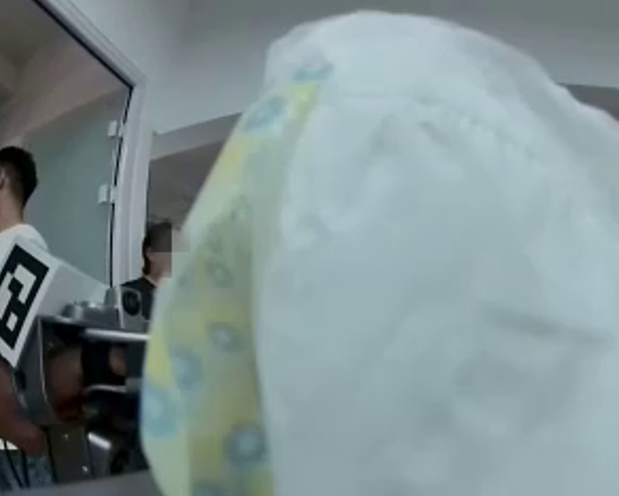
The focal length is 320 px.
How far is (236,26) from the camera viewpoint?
1.741m

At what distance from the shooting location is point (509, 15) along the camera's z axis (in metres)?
1.350

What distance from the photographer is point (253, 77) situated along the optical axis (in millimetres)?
1649

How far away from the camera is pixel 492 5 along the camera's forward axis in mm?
1388

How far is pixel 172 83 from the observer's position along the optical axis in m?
1.792

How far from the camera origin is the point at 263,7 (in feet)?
5.637

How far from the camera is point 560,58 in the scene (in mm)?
1227
